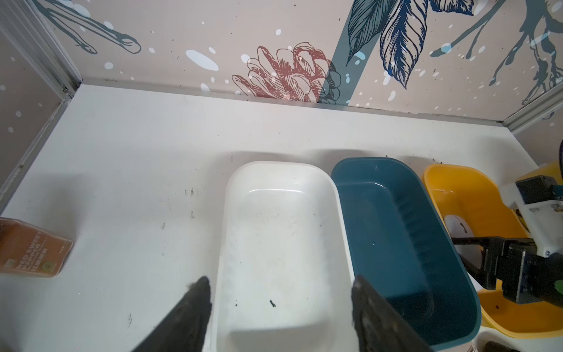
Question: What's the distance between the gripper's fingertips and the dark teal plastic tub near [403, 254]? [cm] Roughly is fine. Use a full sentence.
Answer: The dark teal plastic tub near [403, 254] is located 33 cm from the end effector's fingertips.

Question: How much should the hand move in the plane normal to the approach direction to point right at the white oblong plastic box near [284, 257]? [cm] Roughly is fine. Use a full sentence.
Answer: The in-plane displacement from the gripper axis to the white oblong plastic box near [284, 257] amounts to 1 cm to the right and 15 cm down.

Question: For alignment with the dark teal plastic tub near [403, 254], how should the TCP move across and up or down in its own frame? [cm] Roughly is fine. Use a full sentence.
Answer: Aligning the claw with the dark teal plastic tub near [403, 254] in the gripper frame takes 21 cm to the right and 18 cm down.

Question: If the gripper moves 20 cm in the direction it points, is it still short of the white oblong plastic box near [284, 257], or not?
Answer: No

